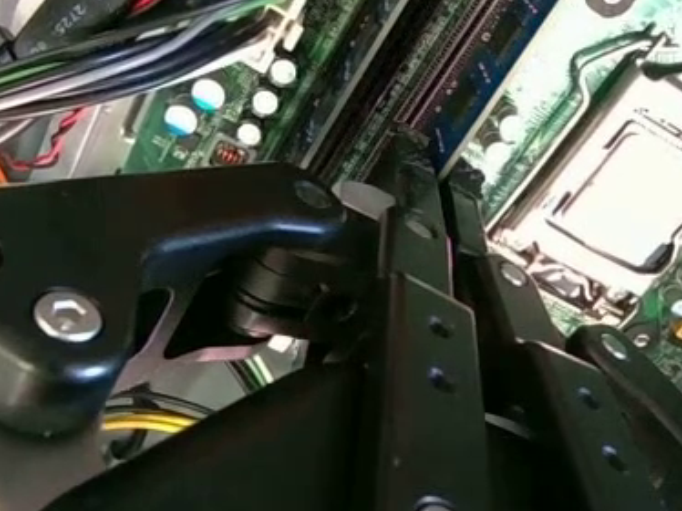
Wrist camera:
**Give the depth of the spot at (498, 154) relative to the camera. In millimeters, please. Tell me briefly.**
Seen from the camera, the spot at (498, 154) lies at a depth of 180 mm.

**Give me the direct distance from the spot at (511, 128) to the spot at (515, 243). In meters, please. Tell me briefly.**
distance from the spot at (511, 128) to the spot at (515, 243) is roughly 0.033 m

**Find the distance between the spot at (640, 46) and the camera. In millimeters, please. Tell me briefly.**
The z-distance from the camera to the spot at (640, 46) is 164 mm.

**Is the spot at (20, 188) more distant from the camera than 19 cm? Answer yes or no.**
No

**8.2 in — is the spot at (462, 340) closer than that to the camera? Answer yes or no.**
Yes

